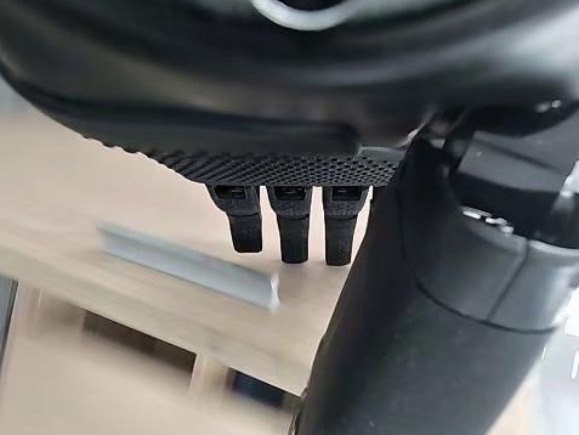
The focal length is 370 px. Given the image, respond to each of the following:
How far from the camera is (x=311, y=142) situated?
62 mm

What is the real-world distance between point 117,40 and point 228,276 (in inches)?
3.34

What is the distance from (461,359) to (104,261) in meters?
0.121

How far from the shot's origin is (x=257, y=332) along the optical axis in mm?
108

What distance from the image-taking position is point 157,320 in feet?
0.383

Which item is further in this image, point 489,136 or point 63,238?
point 63,238

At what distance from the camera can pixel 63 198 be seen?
0.173 m

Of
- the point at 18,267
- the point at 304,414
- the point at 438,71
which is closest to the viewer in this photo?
the point at 438,71

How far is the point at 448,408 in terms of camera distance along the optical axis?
6.1 centimetres

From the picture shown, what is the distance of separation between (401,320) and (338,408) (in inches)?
1.05

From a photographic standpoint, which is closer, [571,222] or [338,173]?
[571,222]

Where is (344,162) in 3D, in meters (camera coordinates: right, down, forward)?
(0.012, -0.012, 0.081)

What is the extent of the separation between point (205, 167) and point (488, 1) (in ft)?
0.217

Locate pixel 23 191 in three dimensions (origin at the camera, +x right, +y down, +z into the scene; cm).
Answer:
(-11.5, -1.0, 17.5)

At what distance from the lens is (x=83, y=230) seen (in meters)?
0.151

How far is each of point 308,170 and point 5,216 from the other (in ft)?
0.414

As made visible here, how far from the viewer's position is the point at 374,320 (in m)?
0.061

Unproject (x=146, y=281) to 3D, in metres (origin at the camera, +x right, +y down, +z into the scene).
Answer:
(-0.048, 0.022, 0.128)

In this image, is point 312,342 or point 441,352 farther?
point 312,342

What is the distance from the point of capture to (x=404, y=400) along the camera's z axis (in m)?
0.063

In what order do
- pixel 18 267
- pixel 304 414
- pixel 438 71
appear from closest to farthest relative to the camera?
pixel 438 71 → pixel 304 414 → pixel 18 267

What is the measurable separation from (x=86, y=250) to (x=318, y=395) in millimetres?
103

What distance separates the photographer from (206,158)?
8.3cm
